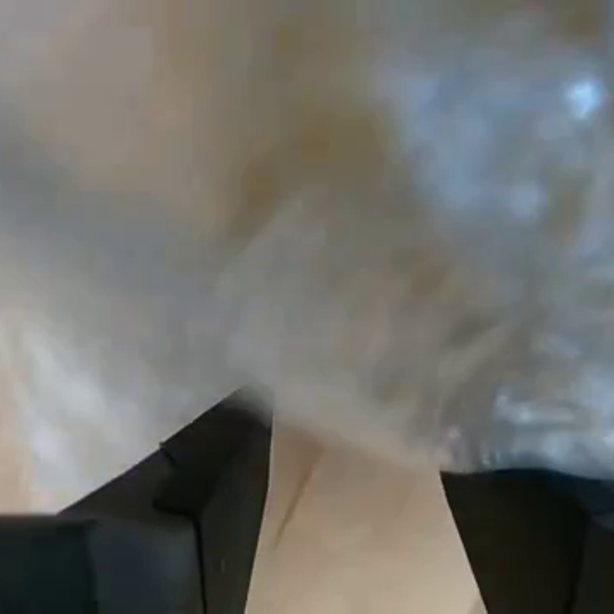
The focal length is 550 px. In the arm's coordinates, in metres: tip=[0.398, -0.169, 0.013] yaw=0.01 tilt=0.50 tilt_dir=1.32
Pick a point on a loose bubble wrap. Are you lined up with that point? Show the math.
Loose bubble wrap: pixel (319, 324)
Spot straight below the gripper: (349, 406)
Error right in the image ≈ -0.006 m
Error up in the image ≈ 0.017 m
Image right, in the arm's axes = (cos(yaw), sin(yaw)) = (cos(0.01), sin(0.01)) = (1.000, 0.010)
Image up, in the arm's axes = (-sin(yaw), cos(yaw)) = (-0.010, 1.000)
Move = error right × image right + error up × image up = -0.006 × (1.000, 0.010) + 0.017 × (-0.010, 1.000) = (-0.006, 0.017) m
Target = tip + move = (0.398, -0.169) + (-0.006, 0.017) = (0.392, -0.152) m
Length of the move = √((-0.006)² + 0.017²) = 0.018 m
Lined up (within 0.02 m)? 0.018 < 0.02, so yes
